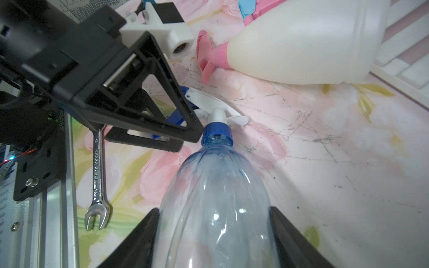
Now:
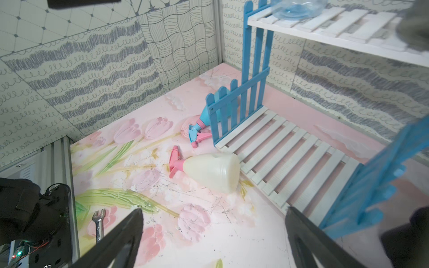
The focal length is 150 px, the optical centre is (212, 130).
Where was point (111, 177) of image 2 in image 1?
hidden
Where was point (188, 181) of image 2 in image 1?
[238, 82]
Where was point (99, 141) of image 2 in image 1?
hidden
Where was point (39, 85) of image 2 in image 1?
out of view
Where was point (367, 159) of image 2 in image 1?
out of view
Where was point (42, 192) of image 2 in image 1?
[36, 91]
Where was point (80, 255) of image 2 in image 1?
[75, 173]
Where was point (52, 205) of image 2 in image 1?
[44, 106]
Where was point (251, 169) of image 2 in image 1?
[398, 57]
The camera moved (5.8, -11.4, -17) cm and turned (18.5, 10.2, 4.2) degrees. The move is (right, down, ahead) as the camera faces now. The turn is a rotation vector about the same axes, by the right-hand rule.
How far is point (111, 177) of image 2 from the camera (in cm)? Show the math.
In image 1: hidden, so can't triangulate
Estimated depth ~ 41.9 cm
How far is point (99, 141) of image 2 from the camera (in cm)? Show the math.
In image 1: hidden, so can't triangulate
Estimated depth ~ 51.2 cm
